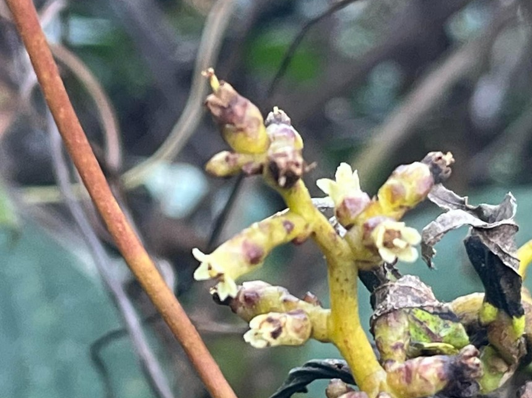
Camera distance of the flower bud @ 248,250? Roughly 6.7 cm.
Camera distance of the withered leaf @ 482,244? Roughly 7.5 cm.
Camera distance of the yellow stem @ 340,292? Roughly 7.2 cm.
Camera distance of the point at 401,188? Roughly 6.8 cm.
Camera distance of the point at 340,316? Roughly 7.2 cm.
